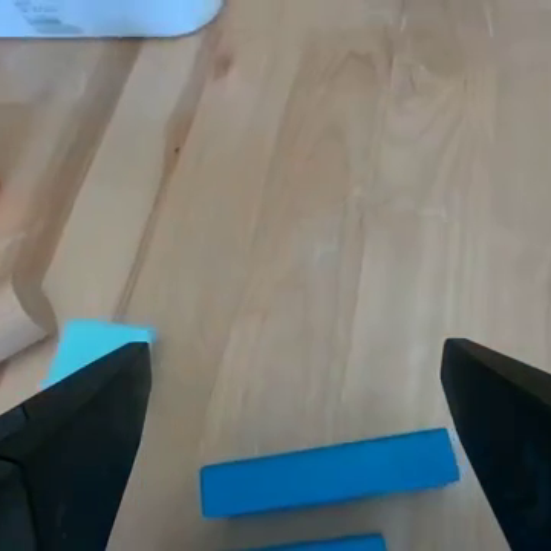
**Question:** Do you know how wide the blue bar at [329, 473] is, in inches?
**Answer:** about 0.6 in

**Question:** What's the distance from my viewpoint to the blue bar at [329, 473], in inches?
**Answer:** about 5.8 in

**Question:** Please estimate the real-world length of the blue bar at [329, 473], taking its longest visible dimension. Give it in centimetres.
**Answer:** about 7.6 cm

